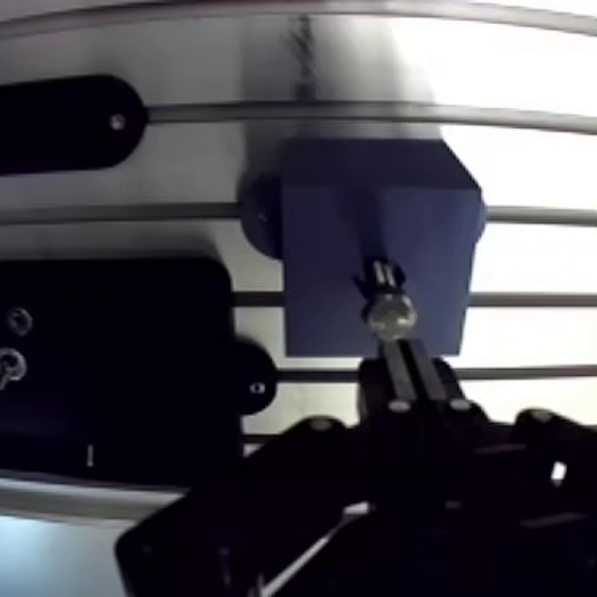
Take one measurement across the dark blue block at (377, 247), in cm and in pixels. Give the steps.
True size: about 7.2 cm
Edge pixels: (283, 247), (473, 247)
Apparent size = 473 - 283 = 190 px
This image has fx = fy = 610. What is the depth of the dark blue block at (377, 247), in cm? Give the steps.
Depth = focal length * true size / apparent size = 610 * 7.2 / 190 = 23.1 cm
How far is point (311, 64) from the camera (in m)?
0.258
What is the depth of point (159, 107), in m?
0.274
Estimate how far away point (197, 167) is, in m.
0.284
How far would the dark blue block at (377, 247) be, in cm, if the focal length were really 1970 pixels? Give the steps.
Depth = focal length * true size / apparent size = 1970 * 7.2 / 190 = 74.7 cm
